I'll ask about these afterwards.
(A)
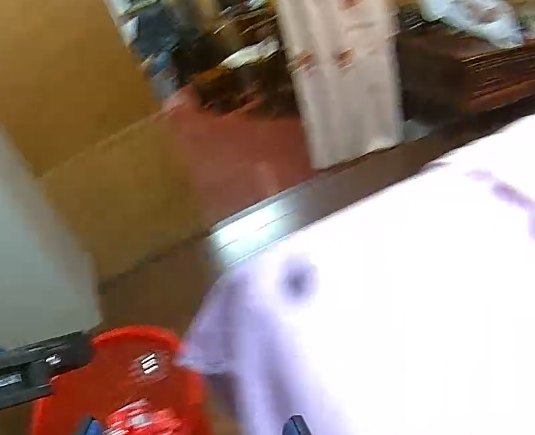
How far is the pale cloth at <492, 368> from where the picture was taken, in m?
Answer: 0.15m
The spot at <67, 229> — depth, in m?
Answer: 1.43m
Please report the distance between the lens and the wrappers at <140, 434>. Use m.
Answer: 0.47m
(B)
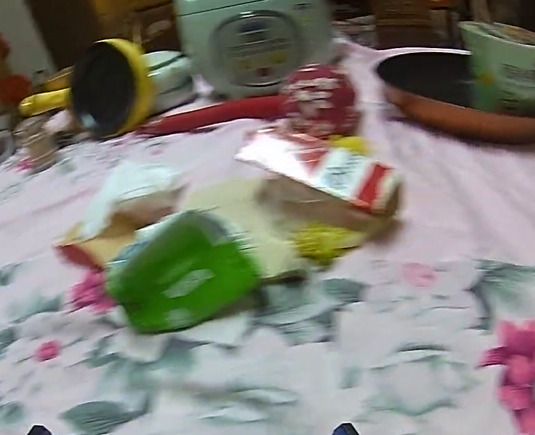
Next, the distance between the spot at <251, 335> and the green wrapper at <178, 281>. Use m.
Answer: 0.05m
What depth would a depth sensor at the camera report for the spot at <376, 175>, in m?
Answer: 0.28m
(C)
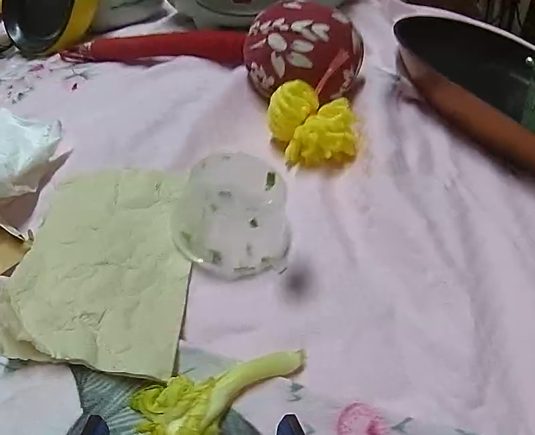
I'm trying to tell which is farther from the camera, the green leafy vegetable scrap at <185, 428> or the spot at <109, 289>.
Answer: the spot at <109, 289>
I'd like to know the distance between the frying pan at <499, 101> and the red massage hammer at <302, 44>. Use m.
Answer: 0.22m
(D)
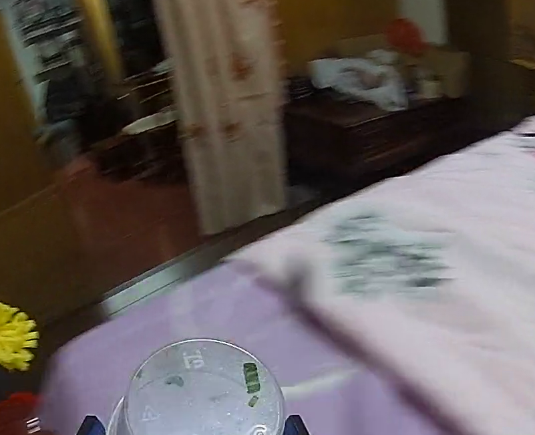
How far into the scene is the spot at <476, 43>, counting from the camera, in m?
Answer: 2.03m
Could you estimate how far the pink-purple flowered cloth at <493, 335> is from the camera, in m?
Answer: 0.25m
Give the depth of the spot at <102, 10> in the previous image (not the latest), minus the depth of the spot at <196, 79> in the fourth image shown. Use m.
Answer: -1.26m
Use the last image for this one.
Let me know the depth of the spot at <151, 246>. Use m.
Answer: 2.06m
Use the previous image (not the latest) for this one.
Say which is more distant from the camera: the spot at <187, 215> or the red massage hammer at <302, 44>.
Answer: the red massage hammer at <302, 44>
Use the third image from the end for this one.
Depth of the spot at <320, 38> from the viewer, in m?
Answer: 0.53m
